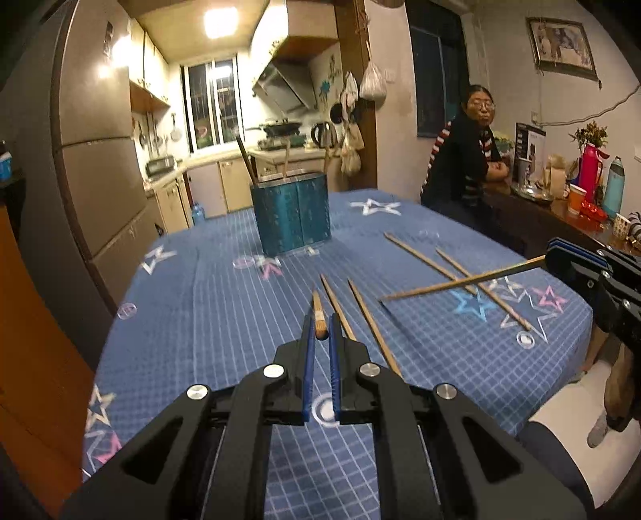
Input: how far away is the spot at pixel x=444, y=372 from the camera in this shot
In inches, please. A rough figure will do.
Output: About 8 inches from the camera.
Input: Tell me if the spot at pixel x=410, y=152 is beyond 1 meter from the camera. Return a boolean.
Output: True
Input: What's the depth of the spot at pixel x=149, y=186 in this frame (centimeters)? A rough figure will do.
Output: Roughly 130 centimeters from the viewpoint.
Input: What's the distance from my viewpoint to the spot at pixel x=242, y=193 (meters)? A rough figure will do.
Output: Looks like 2.77 meters.
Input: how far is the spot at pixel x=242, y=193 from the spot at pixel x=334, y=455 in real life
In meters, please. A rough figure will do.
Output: Approximately 2.97 meters.
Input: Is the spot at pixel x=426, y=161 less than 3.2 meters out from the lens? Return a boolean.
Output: True
